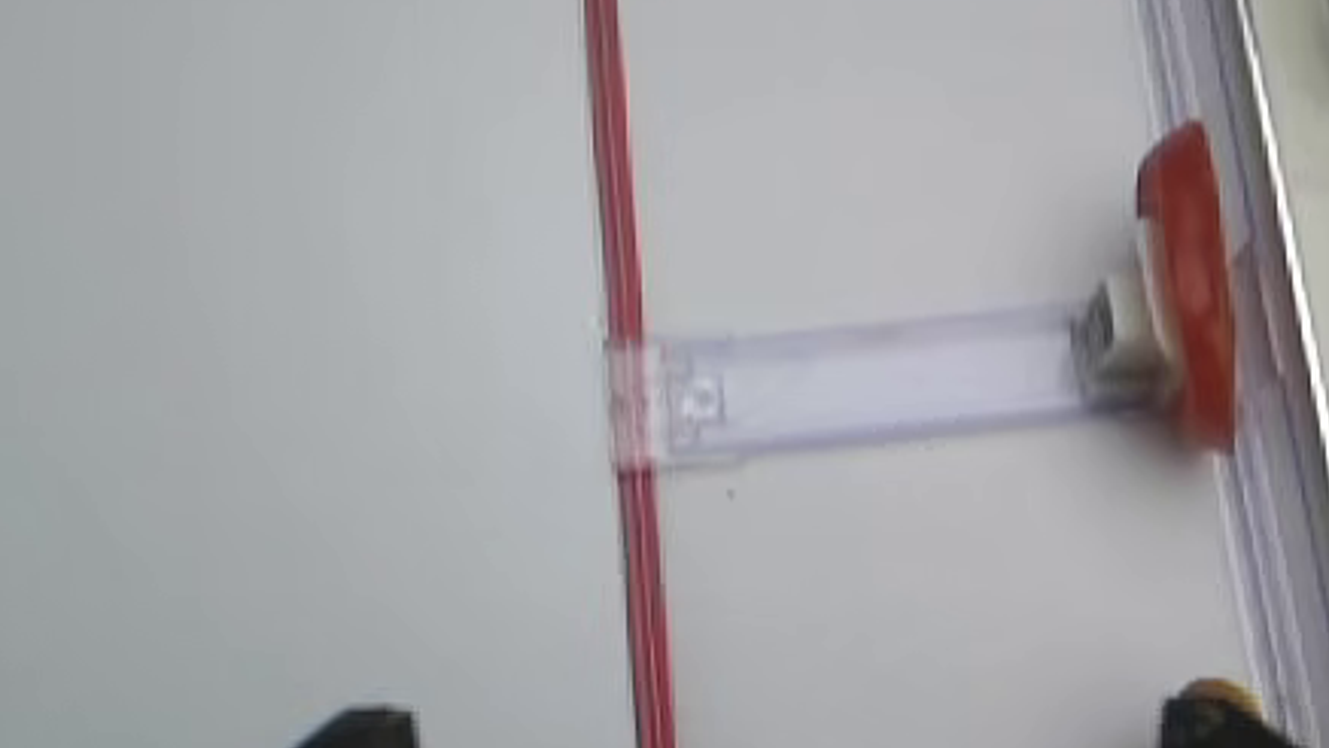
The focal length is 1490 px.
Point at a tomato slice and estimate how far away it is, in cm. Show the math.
Position in the image: (1178, 193)
Edges: (1169, 135), (1212, 448)
Apparent span = √((1212 − 1169)² + (448 − 135)²) = 316 px
Real span ≈ 8.0 cm
Distance = focal length × real span ÷ apparent span = 1490 × 8.0 ÷ 316 = 37.7 cm
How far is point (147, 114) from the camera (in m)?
0.45
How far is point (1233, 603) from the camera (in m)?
0.40
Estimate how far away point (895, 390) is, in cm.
42.0
